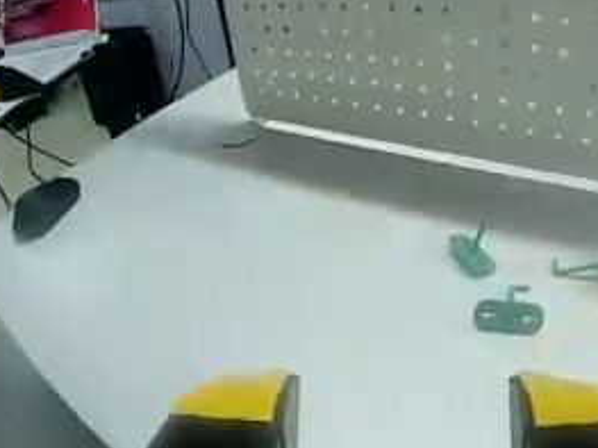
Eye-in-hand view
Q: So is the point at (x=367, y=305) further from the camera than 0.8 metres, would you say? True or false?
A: False.
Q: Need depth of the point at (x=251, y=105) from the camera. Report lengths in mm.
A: ~582 millimetres.
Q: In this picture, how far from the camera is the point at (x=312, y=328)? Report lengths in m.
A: ~0.329 metres.
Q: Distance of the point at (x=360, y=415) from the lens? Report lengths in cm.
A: ~26.8 centimetres.
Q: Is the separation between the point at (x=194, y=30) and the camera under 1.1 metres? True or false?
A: False.
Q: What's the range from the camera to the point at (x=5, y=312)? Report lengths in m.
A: ~0.396 metres.
